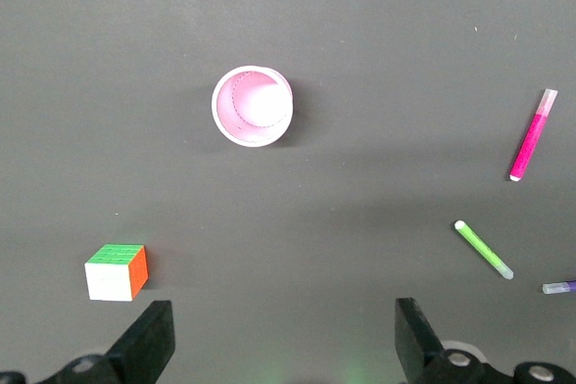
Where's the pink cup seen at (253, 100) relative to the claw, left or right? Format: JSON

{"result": "left"}

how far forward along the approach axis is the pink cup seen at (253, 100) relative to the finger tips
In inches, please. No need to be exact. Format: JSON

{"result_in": 14}

